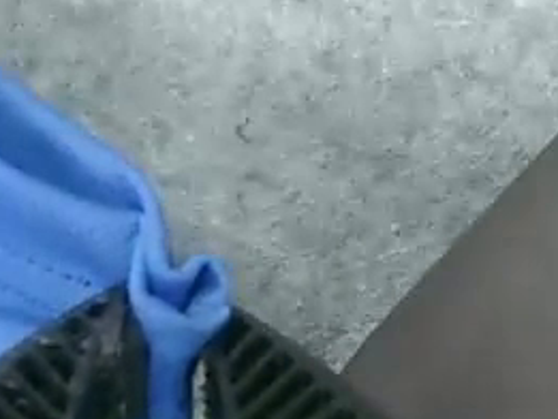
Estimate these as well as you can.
Pixel (221,375) lies at roughly twelve centimetres from the camera.
Pixel (63,291) appears at a camera distance of fifteen centimetres.
Of pixel (522,251) and pixel (268,402), nearest the camera position is pixel (268,402).
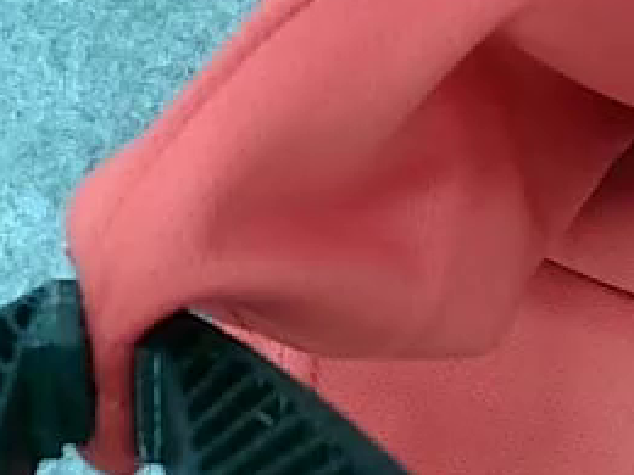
Pixel (184,408) lies at roughly eleven centimetres from the camera.
Pixel (242,473) appears at a camera distance of ten centimetres.
Of pixel (459,425) and pixel (206,186), nearest the camera position is pixel (206,186).
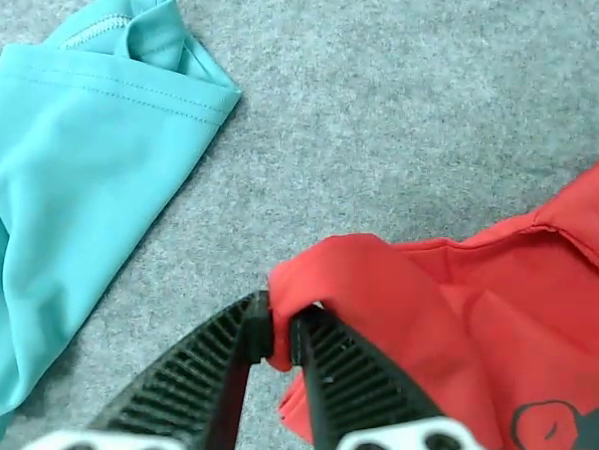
Pixel (446,268) lies at roughly nineteen centimetres from the camera.
Pixel (151,383) appears at a camera distance of nine centimetres.
